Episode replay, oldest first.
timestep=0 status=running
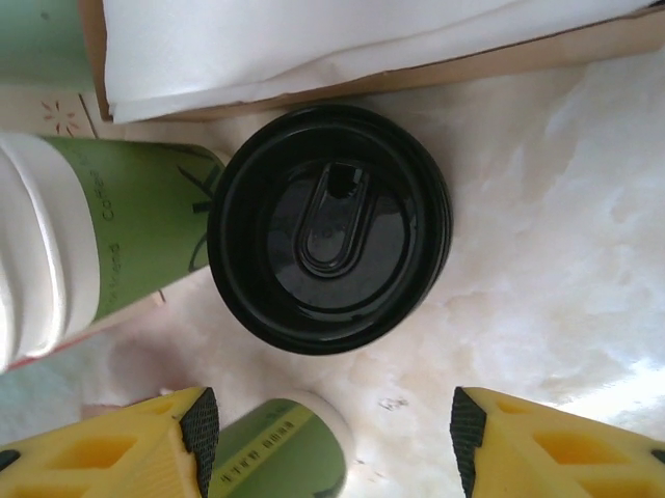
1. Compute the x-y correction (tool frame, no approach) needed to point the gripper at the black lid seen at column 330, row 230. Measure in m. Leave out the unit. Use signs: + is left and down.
[0.001, -0.010]
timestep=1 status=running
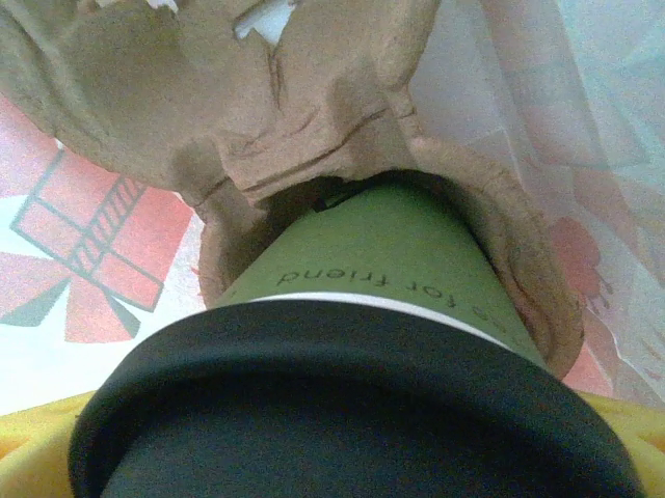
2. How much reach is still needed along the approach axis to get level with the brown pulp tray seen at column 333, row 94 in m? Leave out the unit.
0.049
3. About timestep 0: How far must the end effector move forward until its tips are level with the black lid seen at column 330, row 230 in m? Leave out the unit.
0.082
